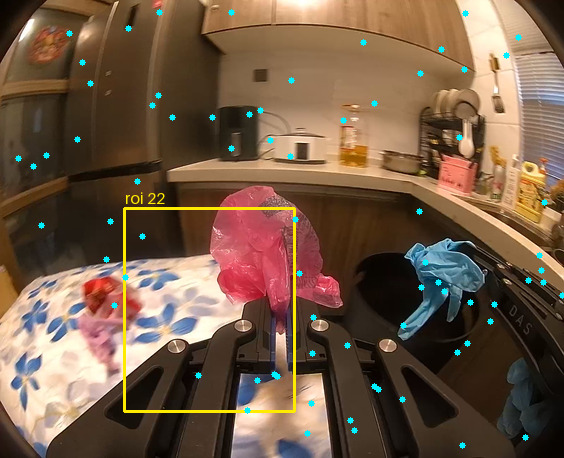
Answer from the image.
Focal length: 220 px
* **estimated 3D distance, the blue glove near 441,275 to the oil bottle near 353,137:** 103 centimetres
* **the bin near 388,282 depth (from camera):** 38 centimetres
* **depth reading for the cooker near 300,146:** 95 centimetres
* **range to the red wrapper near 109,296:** 23 centimetres
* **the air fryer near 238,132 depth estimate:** 102 centimetres
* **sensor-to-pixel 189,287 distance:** 38 centimetres
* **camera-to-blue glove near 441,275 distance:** 14 centimetres
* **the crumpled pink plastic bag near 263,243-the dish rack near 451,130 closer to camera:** the crumpled pink plastic bag
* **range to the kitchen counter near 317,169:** 81 centimetres
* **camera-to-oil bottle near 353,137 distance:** 100 centimetres
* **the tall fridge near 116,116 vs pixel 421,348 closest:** pixel 421,348
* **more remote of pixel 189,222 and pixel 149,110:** pixel 189,222
